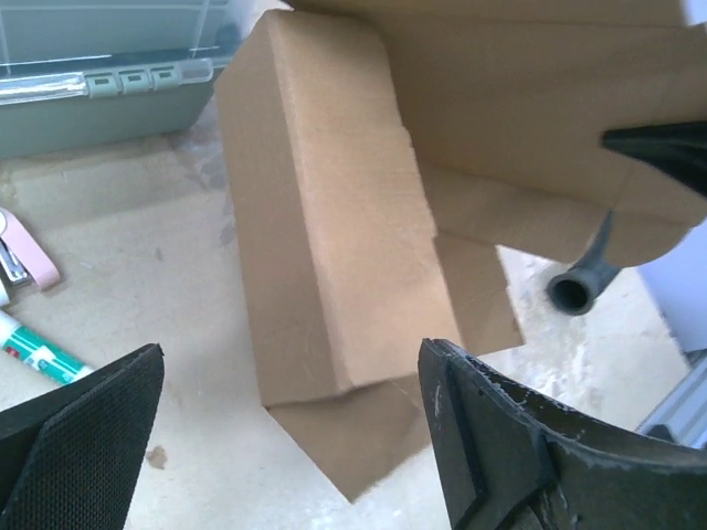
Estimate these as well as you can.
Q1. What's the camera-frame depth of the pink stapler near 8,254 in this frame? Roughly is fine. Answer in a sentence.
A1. In camera coordinates, the pink stapler near 8,254 has a depth of 30 cm.

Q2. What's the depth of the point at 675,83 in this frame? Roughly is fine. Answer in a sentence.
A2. In camera coordinates, the point at 675,83 has a depth of 22 cm.

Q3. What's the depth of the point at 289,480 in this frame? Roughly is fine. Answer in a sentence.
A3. In camera coordinates, the point at 289,480 has a depth of 37 cm.

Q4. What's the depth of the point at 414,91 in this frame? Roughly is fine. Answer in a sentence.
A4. In camera coordinates, the point at 414,91 has a depth of 30 cm.

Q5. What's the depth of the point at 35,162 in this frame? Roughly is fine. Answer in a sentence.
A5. In camera coordinates, the point at 35,162 has a depth of 35 cm.

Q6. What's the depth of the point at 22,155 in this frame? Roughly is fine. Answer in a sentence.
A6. In camera coordinates, the point at 22,155 has a depth of 33 cm.

